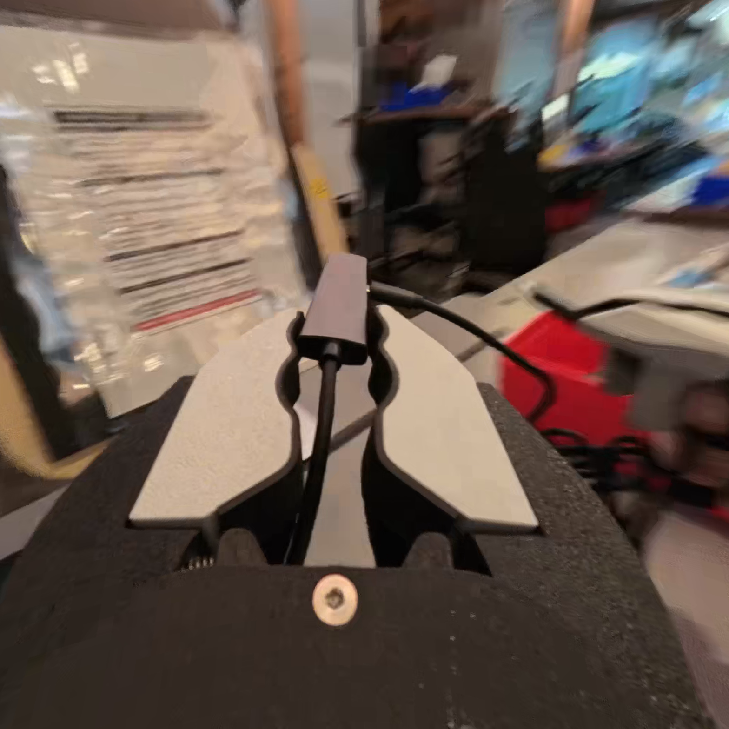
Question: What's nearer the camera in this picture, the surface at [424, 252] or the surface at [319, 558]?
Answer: surface at [319, 558]

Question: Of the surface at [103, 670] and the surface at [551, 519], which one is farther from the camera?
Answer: surface at [551, 519]

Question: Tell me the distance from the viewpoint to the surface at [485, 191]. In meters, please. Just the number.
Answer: 1.37

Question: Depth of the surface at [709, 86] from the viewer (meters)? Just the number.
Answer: 4.46

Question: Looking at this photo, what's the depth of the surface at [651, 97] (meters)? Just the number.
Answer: 4.78

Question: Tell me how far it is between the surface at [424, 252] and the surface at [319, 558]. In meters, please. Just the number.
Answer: 3.20

